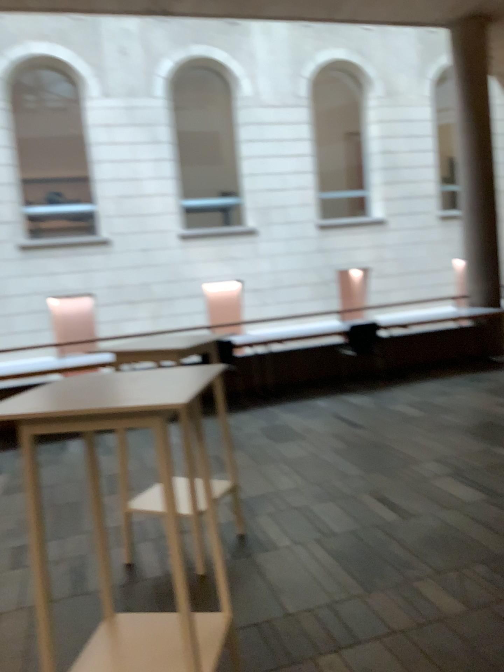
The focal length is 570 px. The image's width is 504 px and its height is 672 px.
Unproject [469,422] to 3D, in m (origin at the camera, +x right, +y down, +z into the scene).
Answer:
(1.89, 0.77, 4.94)

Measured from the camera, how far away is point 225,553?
9.96ft

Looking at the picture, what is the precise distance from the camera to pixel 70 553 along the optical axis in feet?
10.5

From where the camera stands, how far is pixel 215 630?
1924 millimetres

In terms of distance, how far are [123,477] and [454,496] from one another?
2.11 meters

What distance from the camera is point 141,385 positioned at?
1.73m

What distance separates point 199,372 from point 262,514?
1.98 metres

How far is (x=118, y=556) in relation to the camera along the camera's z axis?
3074 millimetres

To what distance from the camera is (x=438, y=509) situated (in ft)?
10.9

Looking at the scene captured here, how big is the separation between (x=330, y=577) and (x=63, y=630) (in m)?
1.23

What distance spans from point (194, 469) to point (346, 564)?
4.17 feet

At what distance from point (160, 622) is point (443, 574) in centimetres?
138

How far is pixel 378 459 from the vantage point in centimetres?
427

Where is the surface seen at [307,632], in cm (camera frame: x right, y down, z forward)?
(22, 123, 233)

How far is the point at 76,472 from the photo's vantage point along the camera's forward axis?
4477mm

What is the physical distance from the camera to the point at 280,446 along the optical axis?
4.84m

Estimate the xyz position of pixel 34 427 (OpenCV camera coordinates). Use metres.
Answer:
(-0.58, 0.25, 1.51)
